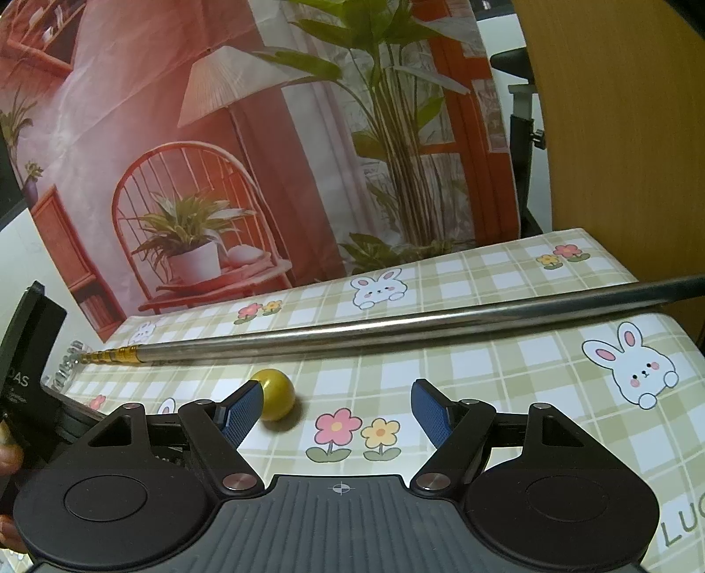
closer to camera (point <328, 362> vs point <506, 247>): Point <328, 362>.
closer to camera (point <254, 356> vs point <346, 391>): Point <346, 391>.
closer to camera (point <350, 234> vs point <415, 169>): Point <415, 169>.
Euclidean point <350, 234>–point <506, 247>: 335 mm.
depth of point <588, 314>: 255 mm.
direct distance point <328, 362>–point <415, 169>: 431 mm.
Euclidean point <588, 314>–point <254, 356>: 378 mm.
